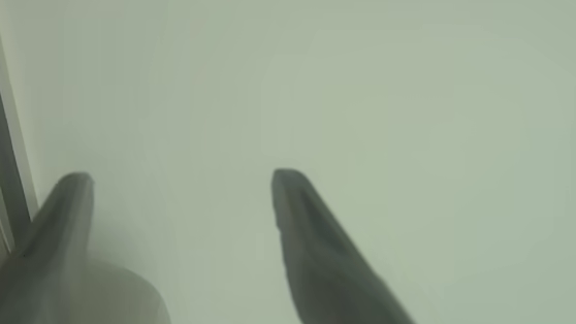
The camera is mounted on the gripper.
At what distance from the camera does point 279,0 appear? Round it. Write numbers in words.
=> seventy centimetres
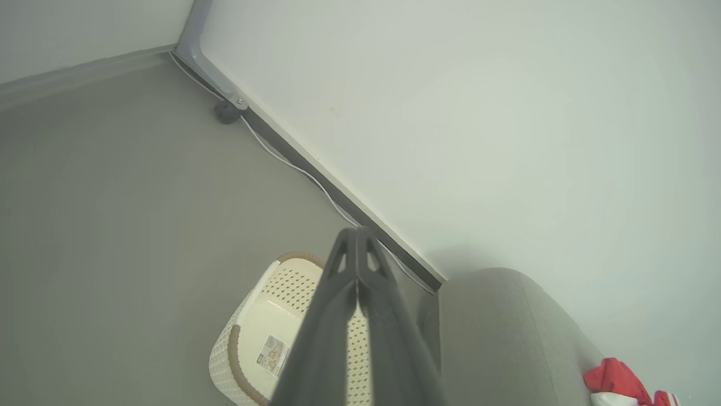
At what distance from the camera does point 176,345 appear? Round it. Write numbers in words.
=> forty-one centimetres
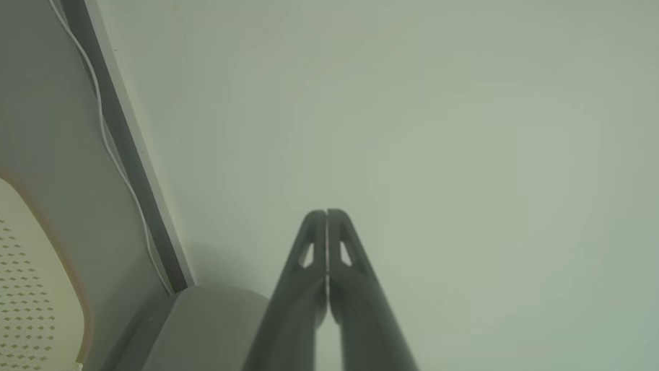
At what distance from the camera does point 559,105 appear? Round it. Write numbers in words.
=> sixty-seven centimetres
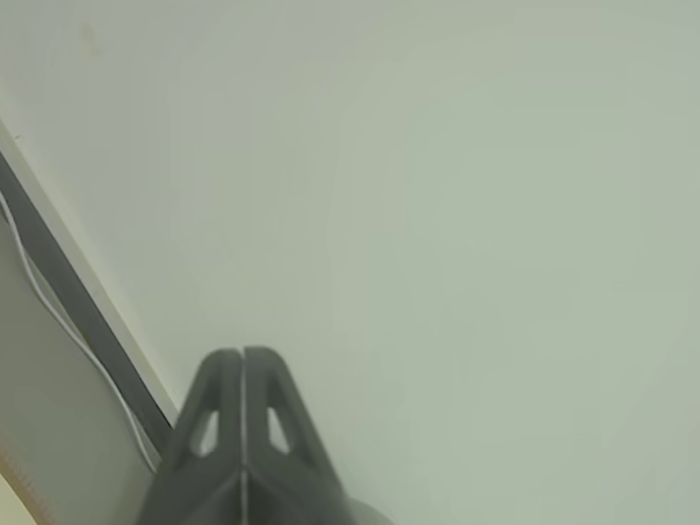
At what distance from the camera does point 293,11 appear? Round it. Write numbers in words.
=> sixty-six centimetres
